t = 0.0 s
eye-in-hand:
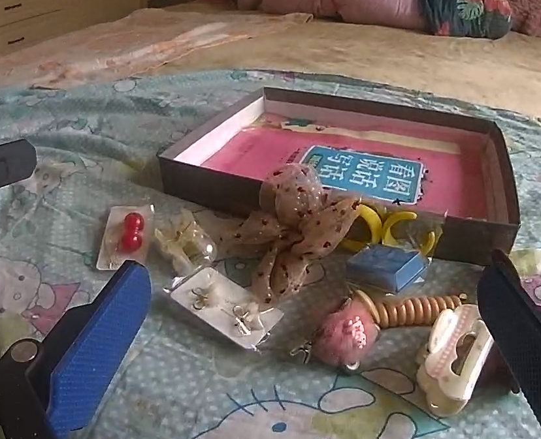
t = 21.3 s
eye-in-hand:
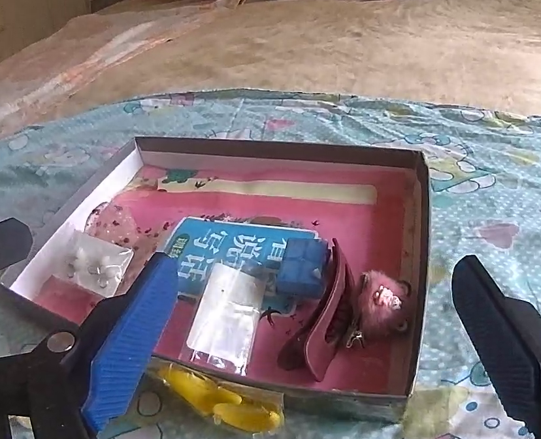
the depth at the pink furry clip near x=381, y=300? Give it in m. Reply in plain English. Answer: It's about 0.224 m away.
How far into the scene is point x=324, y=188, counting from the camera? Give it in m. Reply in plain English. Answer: The camera is 0.363 m from point x=324, y=188.
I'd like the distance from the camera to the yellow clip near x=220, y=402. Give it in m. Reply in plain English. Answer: I'd estimate 0.186 m.
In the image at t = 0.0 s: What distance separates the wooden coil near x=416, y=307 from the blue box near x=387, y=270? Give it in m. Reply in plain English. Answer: roughly 0.034 m
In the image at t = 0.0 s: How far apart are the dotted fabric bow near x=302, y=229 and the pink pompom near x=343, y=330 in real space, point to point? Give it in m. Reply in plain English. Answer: Estimated: 0.085 m.
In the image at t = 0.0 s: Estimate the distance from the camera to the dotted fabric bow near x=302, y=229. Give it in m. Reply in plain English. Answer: Approximately 0.272 m.
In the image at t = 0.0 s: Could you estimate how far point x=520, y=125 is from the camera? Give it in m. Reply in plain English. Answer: I'd estimate 0.484 m.
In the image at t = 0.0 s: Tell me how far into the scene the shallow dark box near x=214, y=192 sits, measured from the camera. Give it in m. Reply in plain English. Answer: Roughly 0.331 m.
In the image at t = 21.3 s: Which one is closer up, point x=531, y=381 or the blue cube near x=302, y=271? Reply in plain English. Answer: Point x=531, y=381.
